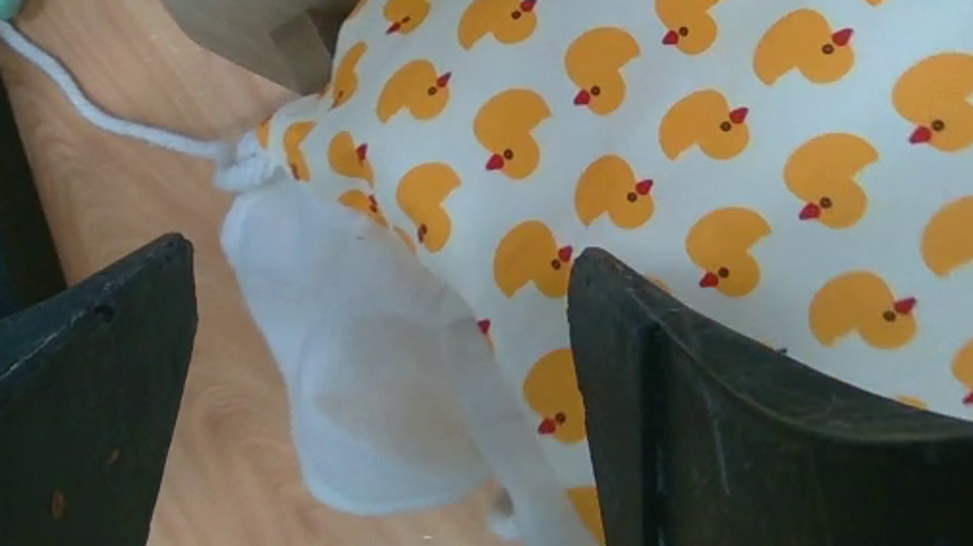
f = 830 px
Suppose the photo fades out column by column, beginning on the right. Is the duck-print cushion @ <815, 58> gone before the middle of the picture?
yes

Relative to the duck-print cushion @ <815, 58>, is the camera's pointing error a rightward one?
no

